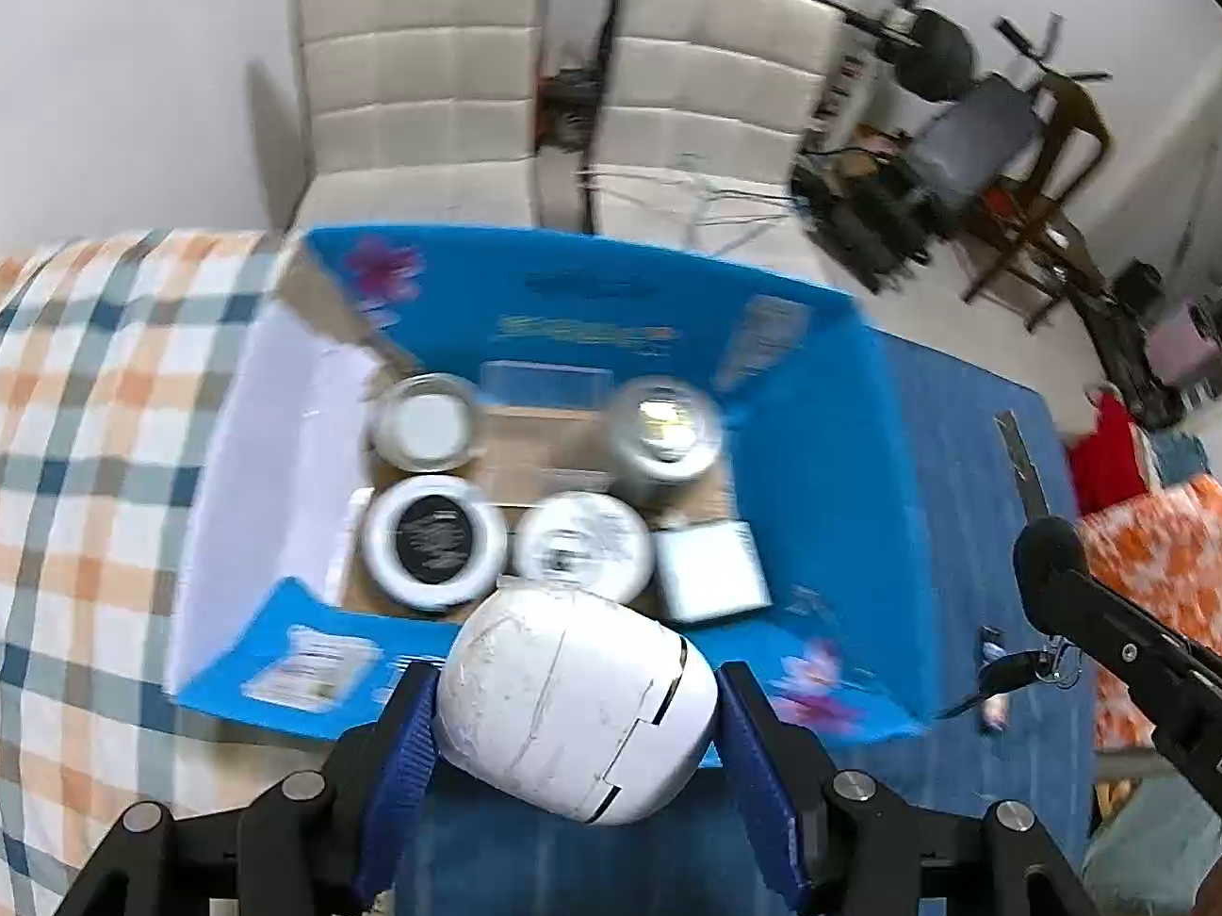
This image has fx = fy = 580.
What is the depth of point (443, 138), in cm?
81.8
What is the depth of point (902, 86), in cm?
120.3
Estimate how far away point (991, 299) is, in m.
1.650
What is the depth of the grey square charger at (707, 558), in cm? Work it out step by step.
True size ≈ 5.3 cm
Edge pixels: (701, 525), (719, 619)
Size in pixels = sqrt((719 - 701)^2 + (619 - 525)^2) = 96 px
Distance from the camera = focal length * true size / size in pixels = 580 * 5.3 / 96 = 32.0 cm
